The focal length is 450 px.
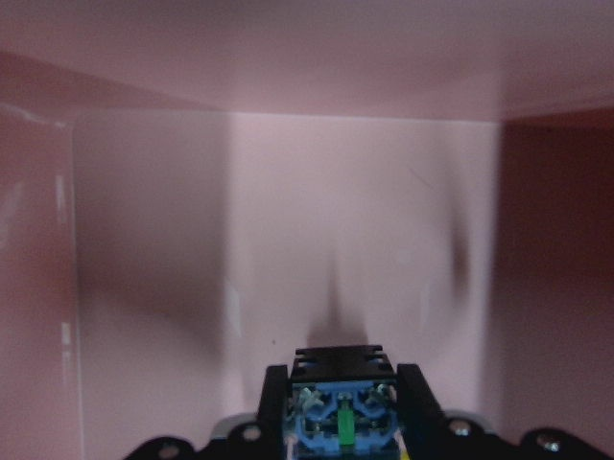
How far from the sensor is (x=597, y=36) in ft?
0.259

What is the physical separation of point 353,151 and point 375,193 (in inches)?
0.67

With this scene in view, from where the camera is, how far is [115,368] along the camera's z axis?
171mm

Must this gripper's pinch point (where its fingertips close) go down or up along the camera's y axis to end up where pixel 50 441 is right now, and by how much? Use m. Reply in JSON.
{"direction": "down", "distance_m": 0.020}

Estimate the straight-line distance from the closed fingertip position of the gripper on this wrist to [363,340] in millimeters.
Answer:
21

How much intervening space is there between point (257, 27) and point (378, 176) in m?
0.090

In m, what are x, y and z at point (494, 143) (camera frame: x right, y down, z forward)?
(0.068, -0.032, 0.161)

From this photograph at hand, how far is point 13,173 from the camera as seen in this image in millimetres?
162

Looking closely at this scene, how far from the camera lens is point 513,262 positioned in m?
0.167

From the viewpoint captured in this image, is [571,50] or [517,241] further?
[517,241]

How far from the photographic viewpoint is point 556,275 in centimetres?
16.7

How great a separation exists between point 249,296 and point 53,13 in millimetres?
112

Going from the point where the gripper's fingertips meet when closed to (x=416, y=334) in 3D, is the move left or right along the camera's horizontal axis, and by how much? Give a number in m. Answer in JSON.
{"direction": "right", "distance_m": 0.029}

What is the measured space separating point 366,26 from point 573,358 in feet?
0.512

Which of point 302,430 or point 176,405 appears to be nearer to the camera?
point 302,430

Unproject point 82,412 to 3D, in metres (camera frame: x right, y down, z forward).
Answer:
(-0.089, 0.071, 0.174)

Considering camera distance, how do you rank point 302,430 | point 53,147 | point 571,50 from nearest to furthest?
point 571,50
point 302,430
point 53,147

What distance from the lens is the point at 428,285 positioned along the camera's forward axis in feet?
0.551

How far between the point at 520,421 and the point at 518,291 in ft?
0.172

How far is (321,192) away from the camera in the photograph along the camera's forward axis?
0.164 meters

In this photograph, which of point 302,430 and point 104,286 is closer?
point 302,430

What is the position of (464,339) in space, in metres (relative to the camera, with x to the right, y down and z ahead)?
(0.060, 0.041, 0.171)

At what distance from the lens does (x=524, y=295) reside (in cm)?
16.8

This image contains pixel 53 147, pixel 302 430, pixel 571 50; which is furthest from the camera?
pixel 53 147

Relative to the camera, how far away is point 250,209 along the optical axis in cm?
16.4

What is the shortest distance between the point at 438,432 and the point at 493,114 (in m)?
0.099

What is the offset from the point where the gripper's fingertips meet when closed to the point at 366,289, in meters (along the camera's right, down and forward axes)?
(0.010, -0.036, 0.008)
